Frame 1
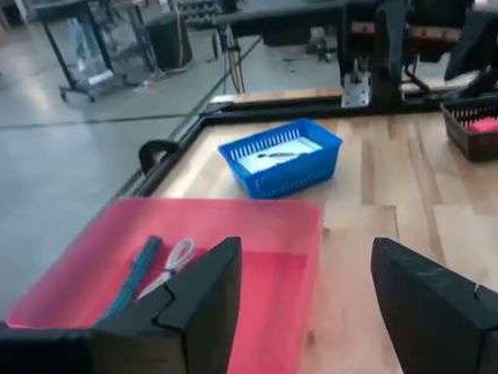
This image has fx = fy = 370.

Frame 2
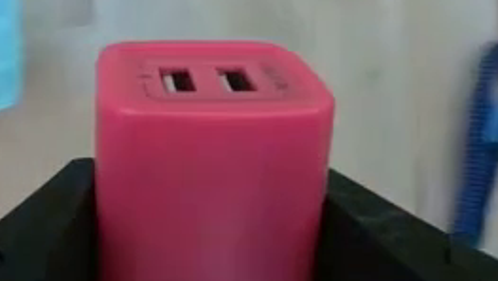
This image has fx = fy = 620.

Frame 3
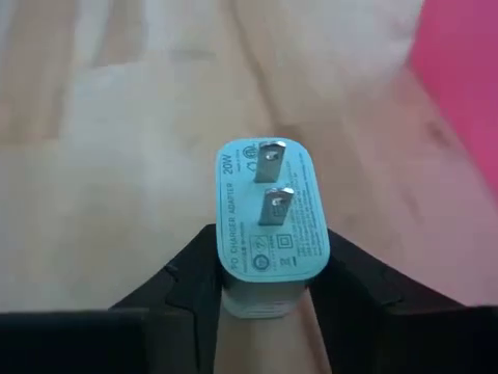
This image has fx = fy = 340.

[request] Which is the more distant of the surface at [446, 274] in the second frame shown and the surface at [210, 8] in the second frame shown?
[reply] the surface at [210, 8] in the second frame shown
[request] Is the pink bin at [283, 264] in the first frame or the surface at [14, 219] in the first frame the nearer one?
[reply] the pink bin at [283, 264] in the first frame
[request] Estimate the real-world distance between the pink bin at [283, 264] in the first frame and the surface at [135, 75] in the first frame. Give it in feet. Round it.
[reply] 14 feet
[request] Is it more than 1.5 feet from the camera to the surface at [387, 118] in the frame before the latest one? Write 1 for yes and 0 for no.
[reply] 0
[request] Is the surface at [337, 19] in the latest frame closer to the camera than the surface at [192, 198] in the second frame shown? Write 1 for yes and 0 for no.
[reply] 0
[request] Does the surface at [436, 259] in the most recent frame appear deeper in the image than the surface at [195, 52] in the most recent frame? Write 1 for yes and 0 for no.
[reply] 0
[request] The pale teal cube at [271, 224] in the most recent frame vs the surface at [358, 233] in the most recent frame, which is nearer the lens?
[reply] the pale teal cube at [271, 224] in the most recent frame
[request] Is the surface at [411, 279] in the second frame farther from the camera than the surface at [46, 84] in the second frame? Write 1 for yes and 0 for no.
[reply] 0
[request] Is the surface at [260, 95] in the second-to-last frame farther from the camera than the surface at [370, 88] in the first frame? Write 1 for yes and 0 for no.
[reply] 0
